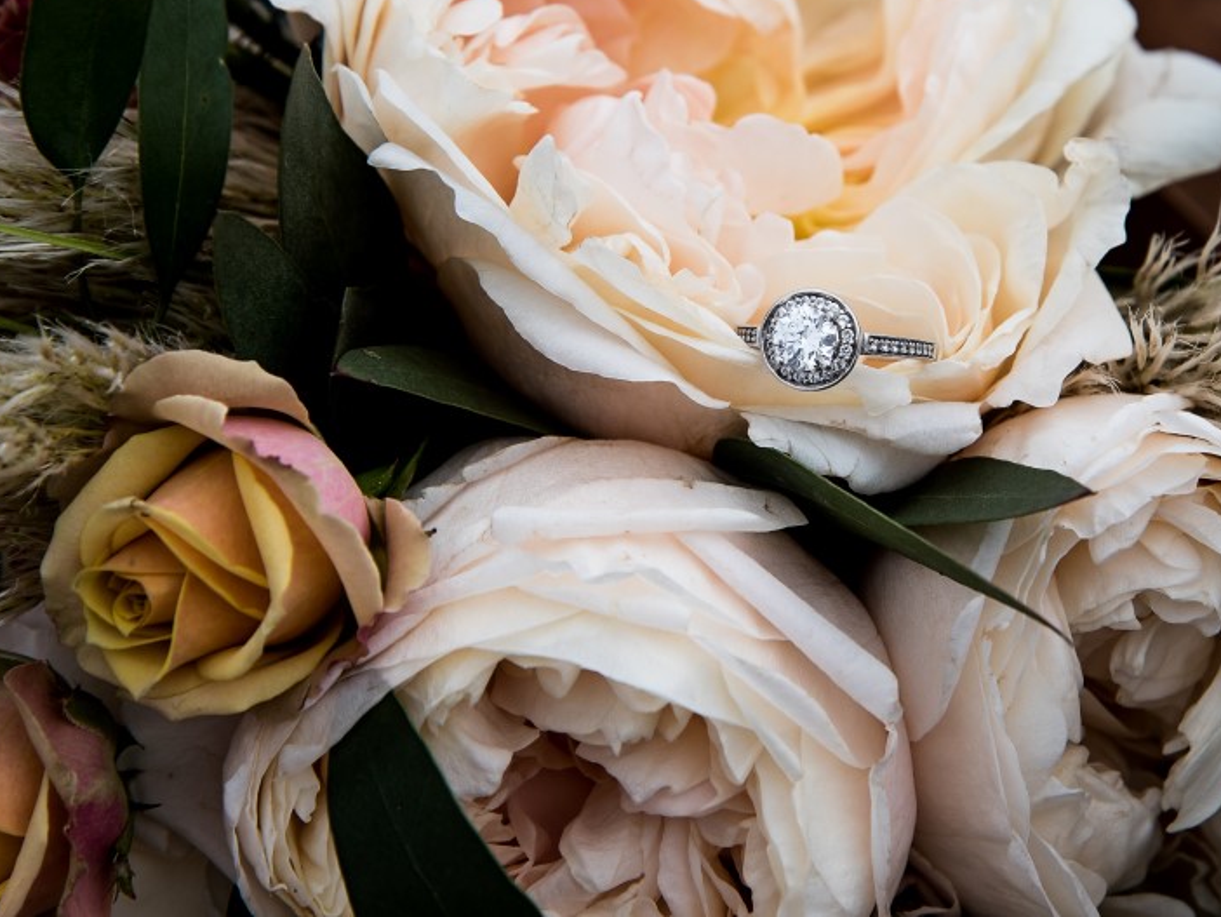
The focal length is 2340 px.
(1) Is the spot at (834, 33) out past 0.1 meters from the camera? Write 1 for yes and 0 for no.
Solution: 1
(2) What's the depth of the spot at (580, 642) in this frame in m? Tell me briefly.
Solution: 0.211 meters or so.
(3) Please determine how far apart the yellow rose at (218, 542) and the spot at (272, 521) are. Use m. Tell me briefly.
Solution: Looks like 0.006 meters.
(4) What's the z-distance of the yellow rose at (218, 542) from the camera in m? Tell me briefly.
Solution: Maybe 0.211 meters.
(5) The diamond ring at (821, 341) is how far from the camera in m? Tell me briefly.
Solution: Somewhere near 0.221 meters.
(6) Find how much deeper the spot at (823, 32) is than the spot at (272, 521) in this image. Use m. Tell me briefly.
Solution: Looks like 0.062 meters.
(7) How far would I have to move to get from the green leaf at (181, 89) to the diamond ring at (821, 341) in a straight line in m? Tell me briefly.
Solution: About 0.070 meters apart.
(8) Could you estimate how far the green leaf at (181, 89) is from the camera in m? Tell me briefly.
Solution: The green leaf at (181, 89) sits about 0.235 meters away.
